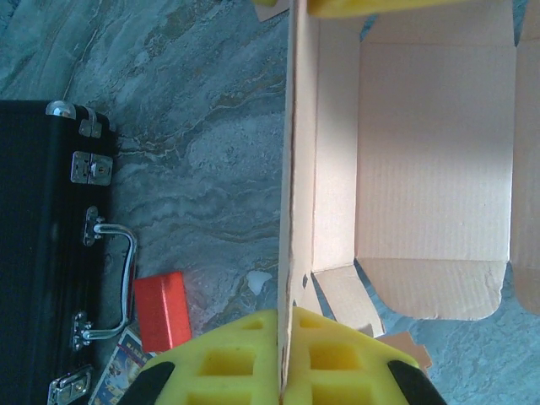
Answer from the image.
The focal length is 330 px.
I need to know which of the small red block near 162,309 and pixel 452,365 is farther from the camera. the small red block near 162,309
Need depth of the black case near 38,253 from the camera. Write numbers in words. twenty-six centimetres
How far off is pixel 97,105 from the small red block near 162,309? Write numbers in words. twenty-one centimetres
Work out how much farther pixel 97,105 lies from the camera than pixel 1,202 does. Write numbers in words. six centimetres
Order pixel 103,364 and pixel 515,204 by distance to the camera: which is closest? pixel 515,204
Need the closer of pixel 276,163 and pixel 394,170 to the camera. pixel 394,170
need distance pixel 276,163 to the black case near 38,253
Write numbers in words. twenty centimetres
